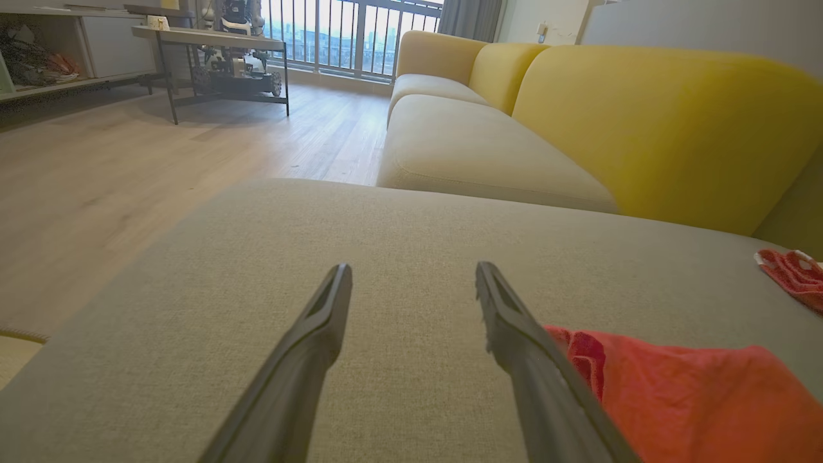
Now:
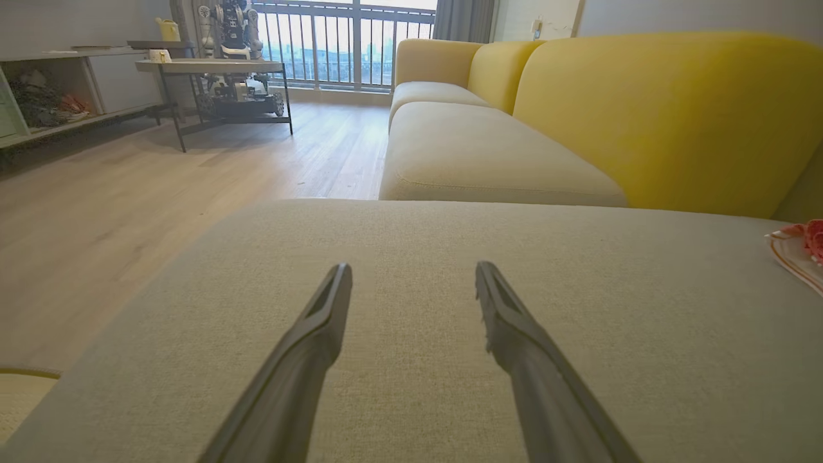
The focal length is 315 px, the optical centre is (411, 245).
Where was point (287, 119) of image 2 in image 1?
[284, 100]
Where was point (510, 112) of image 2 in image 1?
[510, 112]
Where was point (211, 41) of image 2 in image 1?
[211, 13]
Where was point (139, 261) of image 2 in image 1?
[125, 231]
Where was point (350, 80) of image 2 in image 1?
[350, 66]
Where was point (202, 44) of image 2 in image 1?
[202, 14]
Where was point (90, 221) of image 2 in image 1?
[75, 187]
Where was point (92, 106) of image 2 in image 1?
[82, 68]
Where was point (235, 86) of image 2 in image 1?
[233, 61]
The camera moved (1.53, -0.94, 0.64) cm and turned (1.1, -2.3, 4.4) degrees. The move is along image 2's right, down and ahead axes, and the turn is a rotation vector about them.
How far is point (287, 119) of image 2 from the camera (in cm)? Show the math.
In image 1: (284, 100)
Lens distortion: small
With the camera's turn undone = (284, 100) rotated by (-1.1, 2.3, -4.4) degrees = (289, 119)
Shift in x = 289 - 287 = 2 px, too small to triangulate
Depth ~ 224.9 cm
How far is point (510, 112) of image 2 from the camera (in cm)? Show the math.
In image 1: (510, 112)
Lens distortion: small
With the camera's turn undone = (510, 112) rotated by (-1.1, 2.3, -4.4) degrees = (513, 110)
Shift in x = 513 - 510 = 3 px, too small to triangulate
Depth ~ 169.2 cm
